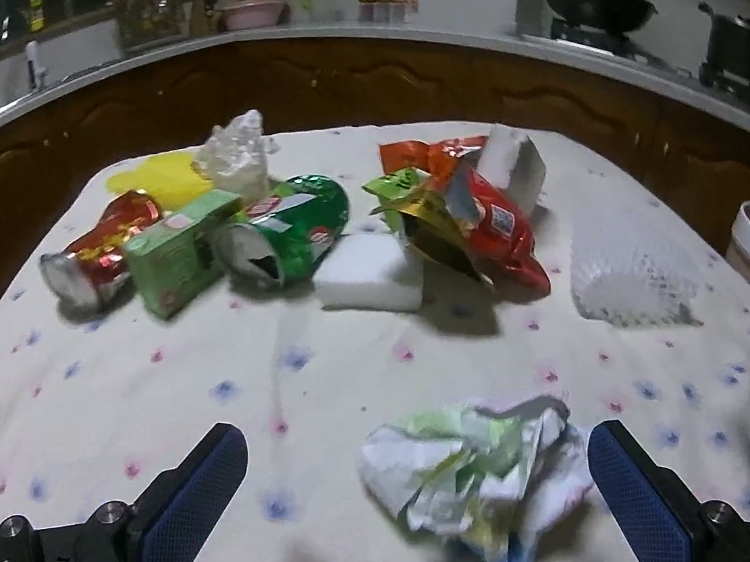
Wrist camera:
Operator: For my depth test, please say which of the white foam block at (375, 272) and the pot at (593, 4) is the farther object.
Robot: the pot
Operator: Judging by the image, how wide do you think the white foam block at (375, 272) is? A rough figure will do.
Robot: roughly 6 cm
